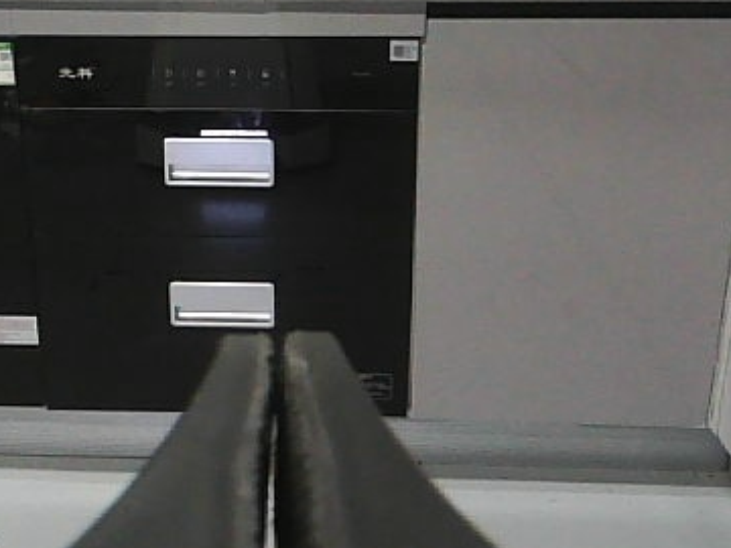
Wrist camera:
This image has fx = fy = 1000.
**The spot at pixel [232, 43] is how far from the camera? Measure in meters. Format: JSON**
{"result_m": 1.397}

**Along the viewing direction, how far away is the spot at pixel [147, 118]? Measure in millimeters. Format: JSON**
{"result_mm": 1444}

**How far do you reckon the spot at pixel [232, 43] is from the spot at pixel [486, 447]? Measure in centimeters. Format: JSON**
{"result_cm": 77.8}

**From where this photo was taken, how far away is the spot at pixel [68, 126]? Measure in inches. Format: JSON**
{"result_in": 56.9}

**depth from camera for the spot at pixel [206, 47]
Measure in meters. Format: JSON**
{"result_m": 1.399}

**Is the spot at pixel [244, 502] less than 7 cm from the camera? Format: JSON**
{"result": false}

